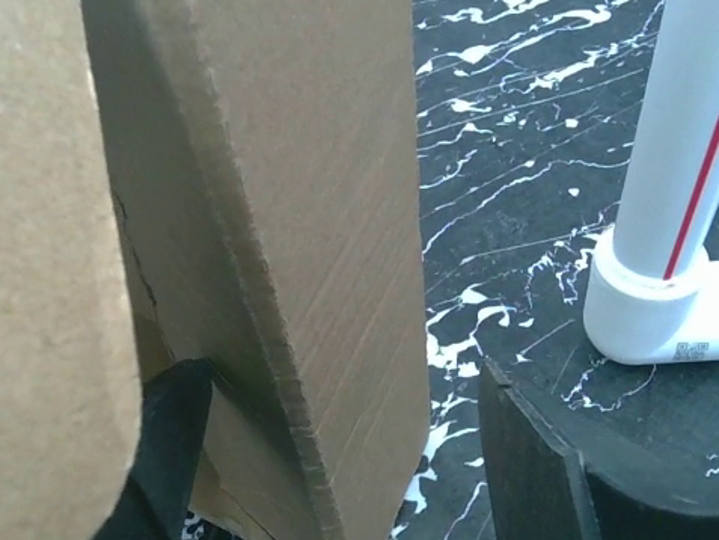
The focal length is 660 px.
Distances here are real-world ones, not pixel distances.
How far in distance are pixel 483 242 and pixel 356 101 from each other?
0.18m

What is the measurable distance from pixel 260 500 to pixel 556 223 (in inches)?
6.73

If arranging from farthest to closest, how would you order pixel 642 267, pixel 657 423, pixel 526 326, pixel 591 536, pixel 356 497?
pixel 526 326 > pixel 657 423 > pixel 642 267 > pixel 356 497 > pixel 591 536

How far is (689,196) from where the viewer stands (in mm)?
164

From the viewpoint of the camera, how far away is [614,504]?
0.07m

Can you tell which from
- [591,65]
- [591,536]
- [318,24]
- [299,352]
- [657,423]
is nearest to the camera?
[591,536]

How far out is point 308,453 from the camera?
133 mm

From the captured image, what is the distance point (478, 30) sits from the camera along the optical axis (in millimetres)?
385

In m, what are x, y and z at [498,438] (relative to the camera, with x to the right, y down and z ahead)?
(0.026, 0.031, 0.119)

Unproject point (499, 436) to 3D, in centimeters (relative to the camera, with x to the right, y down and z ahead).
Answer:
(2.5, 3.0, 11.7)

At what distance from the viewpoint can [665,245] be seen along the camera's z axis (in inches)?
7.06

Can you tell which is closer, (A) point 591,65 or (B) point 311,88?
(B) point 311,88

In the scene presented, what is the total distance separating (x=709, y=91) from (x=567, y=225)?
138mm

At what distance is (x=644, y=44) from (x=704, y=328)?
209mm

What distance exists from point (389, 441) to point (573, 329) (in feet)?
0.33

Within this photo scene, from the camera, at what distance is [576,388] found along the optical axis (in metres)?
0.23

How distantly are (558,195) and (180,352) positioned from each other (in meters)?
0.20

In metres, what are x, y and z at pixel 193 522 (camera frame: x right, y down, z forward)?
(-0.055, 0.084, 0.214)

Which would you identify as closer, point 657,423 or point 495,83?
point 657,423

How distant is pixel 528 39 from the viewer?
0.37 meters

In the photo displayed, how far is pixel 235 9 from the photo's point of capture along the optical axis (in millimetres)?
76

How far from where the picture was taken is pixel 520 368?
0.23 metres

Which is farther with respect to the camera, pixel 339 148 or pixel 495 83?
pixel 495 83
